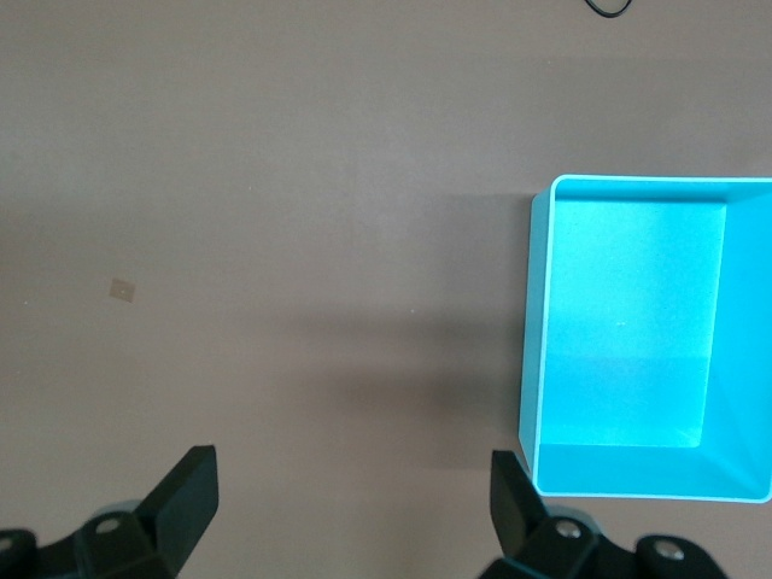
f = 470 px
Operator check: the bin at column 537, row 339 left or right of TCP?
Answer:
Right
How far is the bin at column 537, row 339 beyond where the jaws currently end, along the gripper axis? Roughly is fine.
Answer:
0.32 m
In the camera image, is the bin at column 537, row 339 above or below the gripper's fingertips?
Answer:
Above
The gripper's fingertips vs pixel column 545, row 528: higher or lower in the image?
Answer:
Higher
